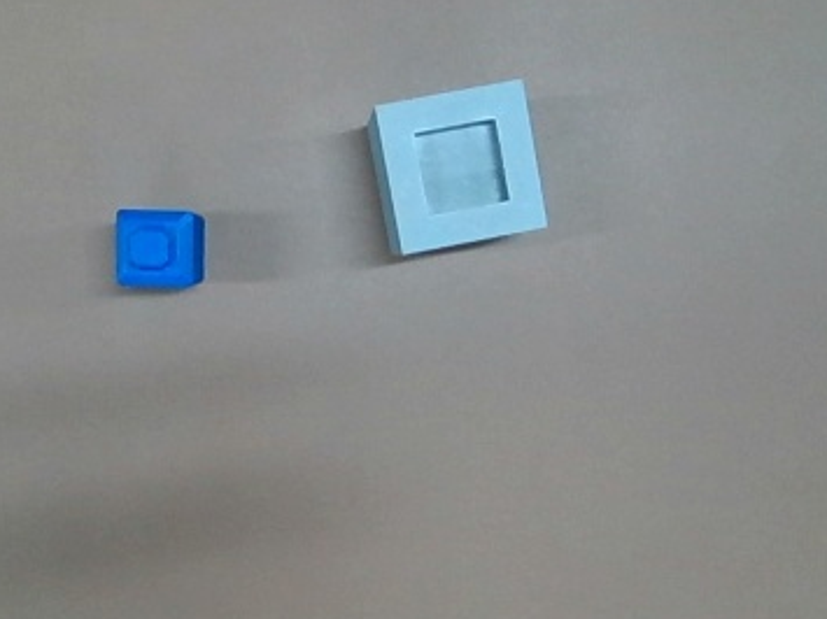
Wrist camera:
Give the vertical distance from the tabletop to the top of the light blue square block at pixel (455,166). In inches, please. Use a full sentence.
Measured up from the tabletop, the highest point of the light blue square block at pixel (455,166) is at 3.2 in.
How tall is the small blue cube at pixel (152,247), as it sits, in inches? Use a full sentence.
As it sits, the small blue cube at pixel (152,247) is 3.1 in tall.
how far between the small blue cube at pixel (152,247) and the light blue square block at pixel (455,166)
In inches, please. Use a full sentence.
A straight line from the small blue cube at pixel (152,247) to the light blue square block at pixel (455,166) would be 7.4 in long.
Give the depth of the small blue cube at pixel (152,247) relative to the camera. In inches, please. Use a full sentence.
Along the camera's viewing axis, the small blue cube at pixel (152,247) is 20.9 in out.
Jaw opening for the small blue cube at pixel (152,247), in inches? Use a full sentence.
To grasp the small blue cube at pixel (152,247), the gripper must open about 2.1 in.
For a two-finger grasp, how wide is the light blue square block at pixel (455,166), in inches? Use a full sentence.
The width of the light blue square block at pixel (455,166) is 3.8 in.
